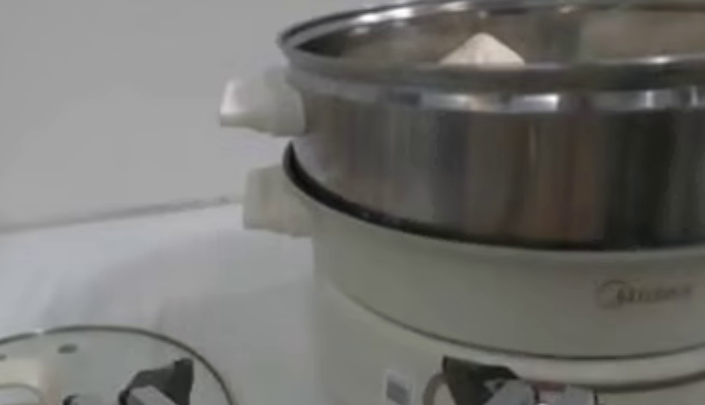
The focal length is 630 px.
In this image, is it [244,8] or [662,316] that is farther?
[244,8]

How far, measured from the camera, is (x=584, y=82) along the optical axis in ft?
0.75

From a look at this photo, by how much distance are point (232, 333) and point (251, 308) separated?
1.50 inches

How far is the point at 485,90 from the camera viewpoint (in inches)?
9.40

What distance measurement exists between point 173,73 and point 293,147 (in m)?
0.33

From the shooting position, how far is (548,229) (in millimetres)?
252

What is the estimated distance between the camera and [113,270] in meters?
0.57

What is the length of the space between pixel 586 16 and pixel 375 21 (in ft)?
0.49

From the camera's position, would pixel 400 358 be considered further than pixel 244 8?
No

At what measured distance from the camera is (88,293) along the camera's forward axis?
531 mm

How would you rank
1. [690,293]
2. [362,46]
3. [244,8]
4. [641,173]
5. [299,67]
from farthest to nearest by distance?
[244,8] → [362,46] → [299,67] → [690,293] → [641,173]

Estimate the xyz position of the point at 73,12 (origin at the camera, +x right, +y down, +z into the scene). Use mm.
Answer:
(-283, -192, 608)

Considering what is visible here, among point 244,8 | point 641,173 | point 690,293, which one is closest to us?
point 641,173

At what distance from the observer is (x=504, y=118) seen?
0.787 ft

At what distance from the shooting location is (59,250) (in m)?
0.62

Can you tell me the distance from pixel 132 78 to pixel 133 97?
0.02m

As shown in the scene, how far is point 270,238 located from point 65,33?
0.30m

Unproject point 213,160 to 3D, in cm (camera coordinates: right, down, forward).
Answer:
(-15.7, -4.7, 69.3)

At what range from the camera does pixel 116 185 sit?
68.0 centimetres

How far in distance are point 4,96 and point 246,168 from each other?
266mm

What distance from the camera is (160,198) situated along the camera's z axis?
0.69 m

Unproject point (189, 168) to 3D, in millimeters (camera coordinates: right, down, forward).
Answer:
(-185, -38, 690)

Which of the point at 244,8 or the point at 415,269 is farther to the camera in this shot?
the point at 244,8
